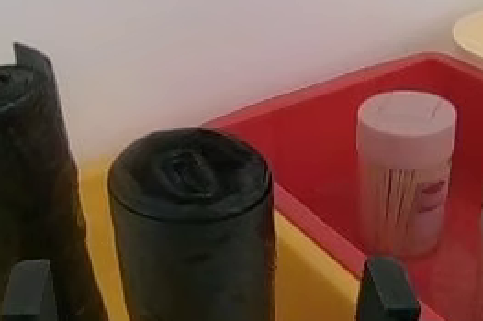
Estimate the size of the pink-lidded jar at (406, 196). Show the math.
Actual size ≈ 9.4 cm
Edge pixels: (406, 92), (406, 257)
Size in the image = 257 - 92 = 165 px
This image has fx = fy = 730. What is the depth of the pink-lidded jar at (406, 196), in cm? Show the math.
Depth = focal length * actual size / size in the image = 730 * 9.4 / 165 = 41.6 cm
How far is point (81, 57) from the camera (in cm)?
41.5
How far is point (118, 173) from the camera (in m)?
0.196
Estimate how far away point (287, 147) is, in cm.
45.5
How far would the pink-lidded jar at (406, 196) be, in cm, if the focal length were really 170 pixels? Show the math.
Depth = focal length * actual size / size in the image = 170 * 9.4 / 165 = 9.7 cm
